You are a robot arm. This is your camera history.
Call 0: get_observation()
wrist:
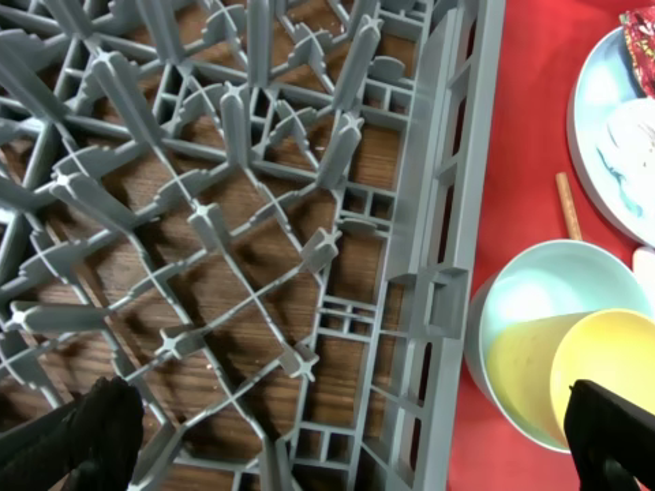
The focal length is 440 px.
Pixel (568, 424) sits 9.1 centimeters from the camera.
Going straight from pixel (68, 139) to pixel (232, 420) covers 18.1 centimeters.
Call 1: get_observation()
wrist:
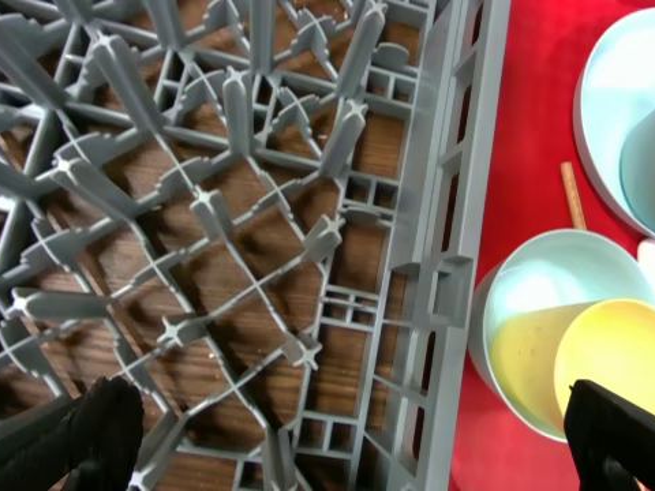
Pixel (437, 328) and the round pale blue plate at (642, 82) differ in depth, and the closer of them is pixel (437, 328).
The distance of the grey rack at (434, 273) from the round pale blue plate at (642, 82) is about 26.4 centimeters.
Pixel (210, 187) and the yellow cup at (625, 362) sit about 24.2 centimeters from each other.
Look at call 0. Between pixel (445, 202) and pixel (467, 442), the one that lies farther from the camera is pixel (467, 442).
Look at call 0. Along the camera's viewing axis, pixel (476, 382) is 25.2 centimeters out.
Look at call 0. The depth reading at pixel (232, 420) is 25.5 centimeters.
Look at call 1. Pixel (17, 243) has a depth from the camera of 24.1 centimeters.
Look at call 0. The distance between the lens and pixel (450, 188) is 22.8 centimeters.
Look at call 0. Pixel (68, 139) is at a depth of 25.0 centimeters.
